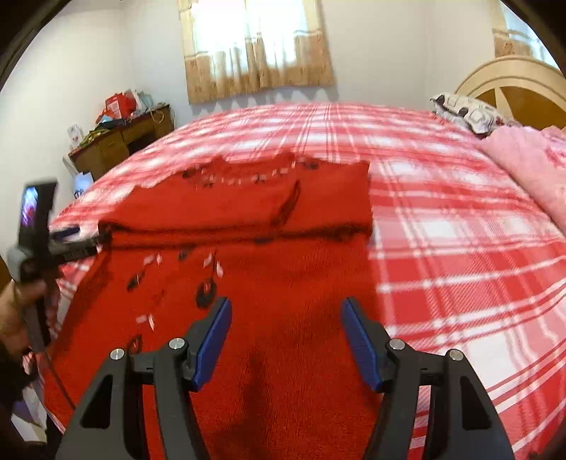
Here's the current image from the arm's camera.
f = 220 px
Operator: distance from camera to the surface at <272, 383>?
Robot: approximately 11.4 centimetres
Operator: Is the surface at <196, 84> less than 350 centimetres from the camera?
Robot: yes
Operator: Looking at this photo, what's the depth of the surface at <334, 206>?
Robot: approximately 22.6 centimetres
